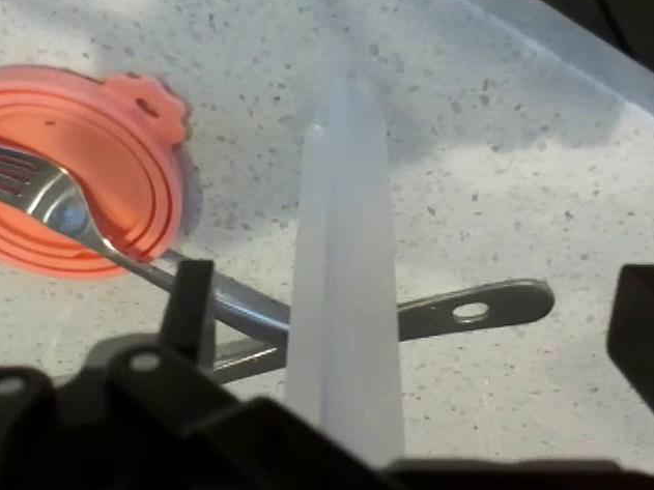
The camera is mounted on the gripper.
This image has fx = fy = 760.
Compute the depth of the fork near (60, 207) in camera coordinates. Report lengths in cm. 26.2 centimeters
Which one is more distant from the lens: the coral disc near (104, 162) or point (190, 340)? the coral disc near (104, 162)
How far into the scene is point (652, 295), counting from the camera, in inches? 5.9 inches
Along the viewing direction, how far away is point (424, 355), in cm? 34.0 centimeters
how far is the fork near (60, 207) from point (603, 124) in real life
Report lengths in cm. 18.5 centimeters
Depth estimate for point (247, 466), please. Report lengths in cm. 8.6 centimeters
